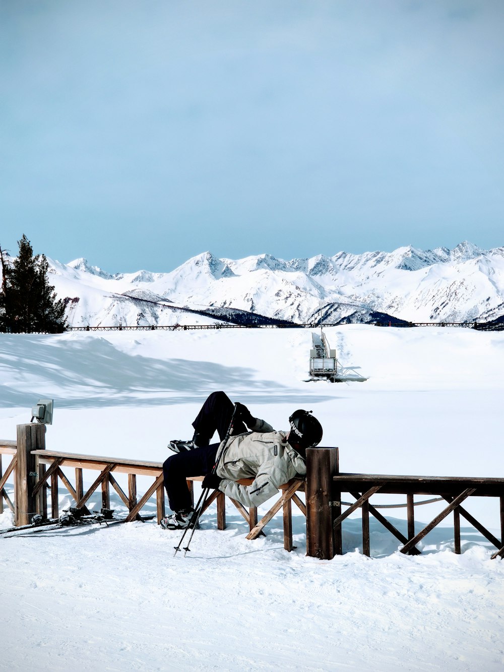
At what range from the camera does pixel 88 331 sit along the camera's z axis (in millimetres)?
50438

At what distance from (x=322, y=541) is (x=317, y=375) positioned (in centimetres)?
2864

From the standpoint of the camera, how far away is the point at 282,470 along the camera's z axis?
16.4 feet

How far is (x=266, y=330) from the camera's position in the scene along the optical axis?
1768 inches

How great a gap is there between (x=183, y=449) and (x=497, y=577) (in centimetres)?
305

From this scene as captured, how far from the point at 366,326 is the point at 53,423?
31470 mm

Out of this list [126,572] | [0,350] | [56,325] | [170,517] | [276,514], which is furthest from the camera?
[56,325]

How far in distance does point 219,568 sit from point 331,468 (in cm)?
125

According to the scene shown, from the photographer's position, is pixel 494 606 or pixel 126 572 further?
pixel 126 572

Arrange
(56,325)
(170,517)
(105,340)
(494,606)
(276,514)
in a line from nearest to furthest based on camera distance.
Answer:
(494,606)
(170,517)
(276,514)
(105,340)
(56,325)

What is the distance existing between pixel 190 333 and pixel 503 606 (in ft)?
127

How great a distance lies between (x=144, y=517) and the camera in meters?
6.63

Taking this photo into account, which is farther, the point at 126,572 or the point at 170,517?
the point at 170,517

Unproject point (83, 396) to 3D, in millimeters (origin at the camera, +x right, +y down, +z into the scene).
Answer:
(-6883, 2490, 23859)

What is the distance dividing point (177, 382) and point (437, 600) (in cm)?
2758

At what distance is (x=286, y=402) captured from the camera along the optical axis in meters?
21.7

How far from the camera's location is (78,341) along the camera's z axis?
35125 millimetres

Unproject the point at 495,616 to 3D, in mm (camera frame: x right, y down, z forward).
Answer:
(1577, 1817, 3781)

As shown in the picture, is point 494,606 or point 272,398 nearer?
point 494,606

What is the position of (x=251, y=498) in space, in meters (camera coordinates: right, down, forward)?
(-0.01, 1.37, 4.93)

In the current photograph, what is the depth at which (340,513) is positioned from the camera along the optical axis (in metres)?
5.21

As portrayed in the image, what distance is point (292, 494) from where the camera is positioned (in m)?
5.30

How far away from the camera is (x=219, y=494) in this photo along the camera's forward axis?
6039 millimetres
